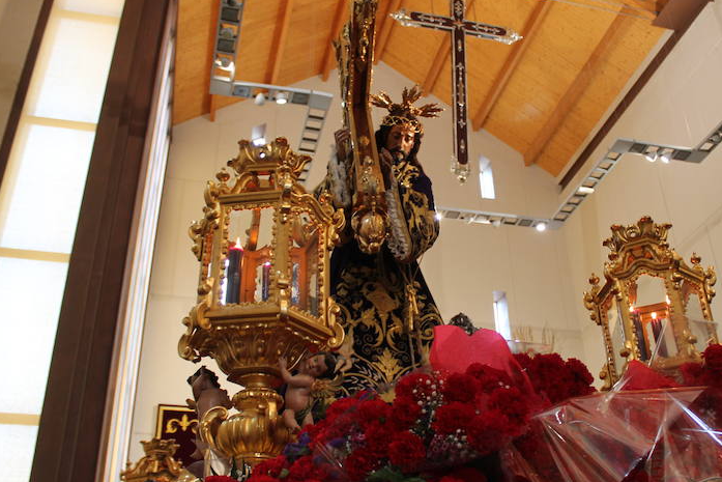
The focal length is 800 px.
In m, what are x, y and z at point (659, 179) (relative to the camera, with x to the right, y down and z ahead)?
(3.29, -0.67, 8.74)

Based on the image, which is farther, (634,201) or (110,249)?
(634,201)

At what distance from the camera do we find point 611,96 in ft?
32.0

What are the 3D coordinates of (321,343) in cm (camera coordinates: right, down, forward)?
(-10, 26, 202)

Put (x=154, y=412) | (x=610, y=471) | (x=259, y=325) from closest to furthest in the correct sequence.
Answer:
(x=610, y=471)
(x=259, y=325)
(x=154, y=412)

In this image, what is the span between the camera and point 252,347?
1924 mm

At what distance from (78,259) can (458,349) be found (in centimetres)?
226

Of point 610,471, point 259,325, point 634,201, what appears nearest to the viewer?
point 610,471

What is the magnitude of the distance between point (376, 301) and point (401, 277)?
0.50ft

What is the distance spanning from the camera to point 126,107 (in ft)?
14.0

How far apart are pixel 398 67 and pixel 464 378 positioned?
411 inches

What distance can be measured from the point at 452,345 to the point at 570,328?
29.3ft

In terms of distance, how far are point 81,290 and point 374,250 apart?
130 centimetres

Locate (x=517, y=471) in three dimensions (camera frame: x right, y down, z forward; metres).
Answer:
(0.24, 0.35, 1.21)

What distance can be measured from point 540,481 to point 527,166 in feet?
34.0

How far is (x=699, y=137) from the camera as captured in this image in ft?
25.9

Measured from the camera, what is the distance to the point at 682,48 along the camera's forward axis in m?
8.35

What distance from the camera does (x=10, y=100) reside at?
129 inches

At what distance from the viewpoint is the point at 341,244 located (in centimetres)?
287

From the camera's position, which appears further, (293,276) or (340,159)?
(340,159)

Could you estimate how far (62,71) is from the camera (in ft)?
12.7

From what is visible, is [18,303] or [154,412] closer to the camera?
[18,303]

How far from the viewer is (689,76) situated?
26.8 feet
